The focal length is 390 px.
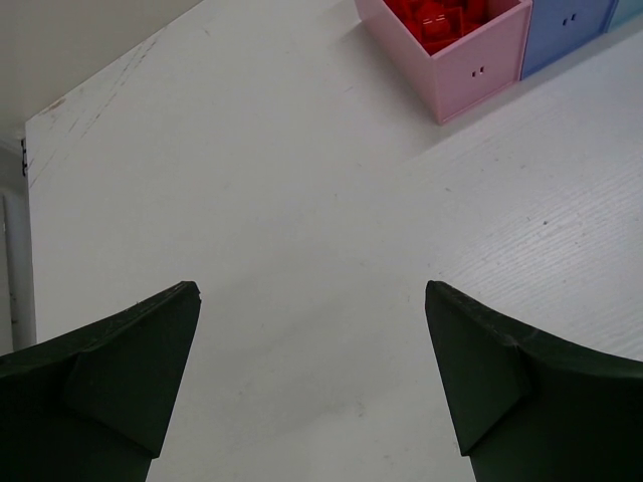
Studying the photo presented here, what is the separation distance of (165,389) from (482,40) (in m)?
0.290

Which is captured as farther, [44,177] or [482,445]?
[44,177]

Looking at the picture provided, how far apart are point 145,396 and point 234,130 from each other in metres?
0.349

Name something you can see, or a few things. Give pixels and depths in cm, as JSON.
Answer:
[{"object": "pink bin", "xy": [472, 70], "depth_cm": 29.4}]

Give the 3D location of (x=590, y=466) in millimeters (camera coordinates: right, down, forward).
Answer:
(42, 34, 61)

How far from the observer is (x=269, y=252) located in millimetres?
343

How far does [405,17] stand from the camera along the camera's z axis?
331mm

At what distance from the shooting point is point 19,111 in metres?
0.539

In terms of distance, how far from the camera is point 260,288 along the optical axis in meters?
0.333

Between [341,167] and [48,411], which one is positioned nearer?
[48,411]

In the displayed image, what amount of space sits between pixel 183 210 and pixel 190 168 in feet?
0.163

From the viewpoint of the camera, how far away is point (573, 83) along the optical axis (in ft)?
1.015

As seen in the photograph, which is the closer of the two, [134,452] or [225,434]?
[134,452]

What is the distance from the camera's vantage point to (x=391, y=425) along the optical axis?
0.863ft

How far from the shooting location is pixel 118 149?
18.21 inches

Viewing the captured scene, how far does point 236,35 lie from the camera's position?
468 millimetres

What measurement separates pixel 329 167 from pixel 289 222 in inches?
2.43

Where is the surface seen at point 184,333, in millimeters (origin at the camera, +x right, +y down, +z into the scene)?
(-48, 30, 135)
